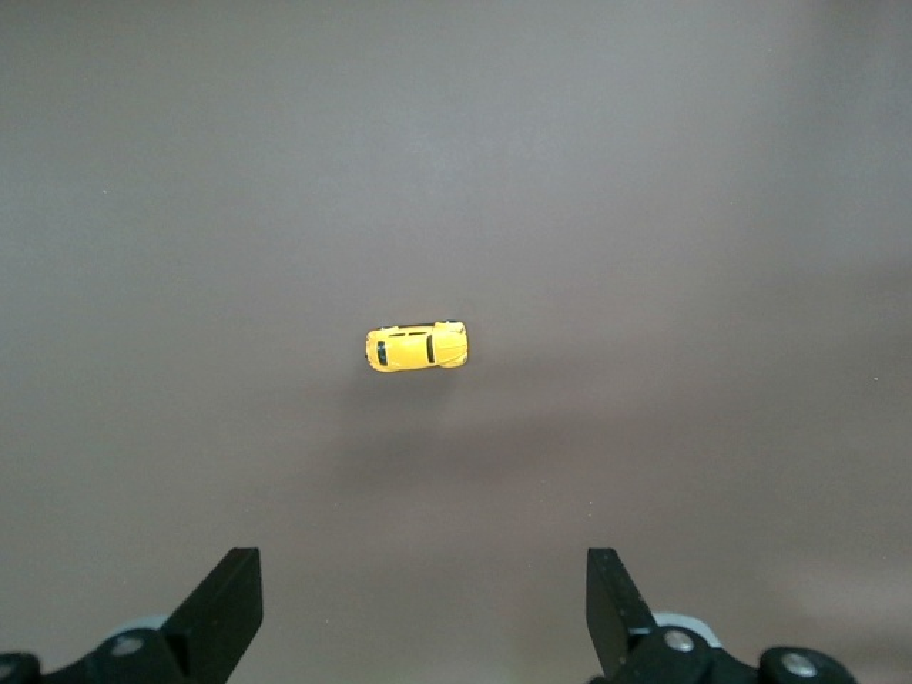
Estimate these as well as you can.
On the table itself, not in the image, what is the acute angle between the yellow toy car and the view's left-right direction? Approximately 4 degrees.
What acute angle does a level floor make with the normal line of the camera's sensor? Approximately 79 degrees.
